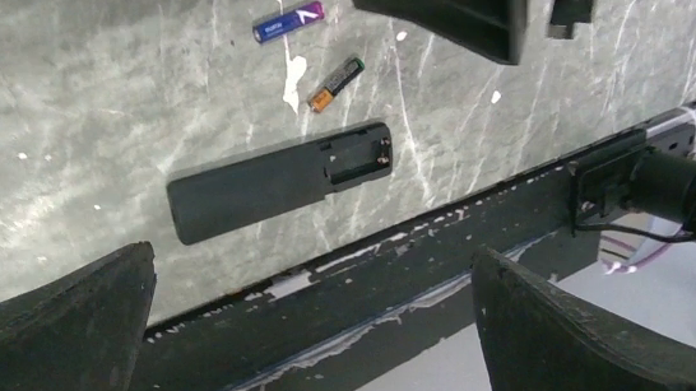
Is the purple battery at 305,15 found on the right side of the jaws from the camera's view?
No
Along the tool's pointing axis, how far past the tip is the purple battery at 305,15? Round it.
Still 0.19 m.
